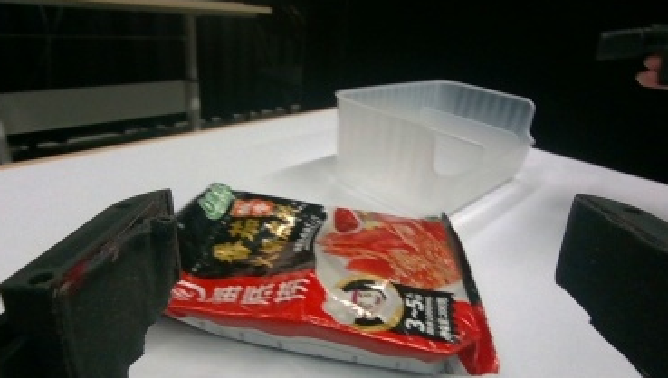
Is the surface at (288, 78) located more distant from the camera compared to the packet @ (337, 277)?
Yep
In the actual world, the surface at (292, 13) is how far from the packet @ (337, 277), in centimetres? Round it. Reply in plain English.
Straight-line distance, the surface at (292, 13) to the packet @ (337, 277): 174 cm.
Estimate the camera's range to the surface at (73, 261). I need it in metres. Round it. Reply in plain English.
The surface at (73, 261) lies at roughly 0.06 m from the camera.
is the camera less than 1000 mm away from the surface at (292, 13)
Nope
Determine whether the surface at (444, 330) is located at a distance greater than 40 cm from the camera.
Nope
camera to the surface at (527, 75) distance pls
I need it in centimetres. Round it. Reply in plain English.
Relative to the camera, the surface at (527, 75) sits at a depth of 101 cm.
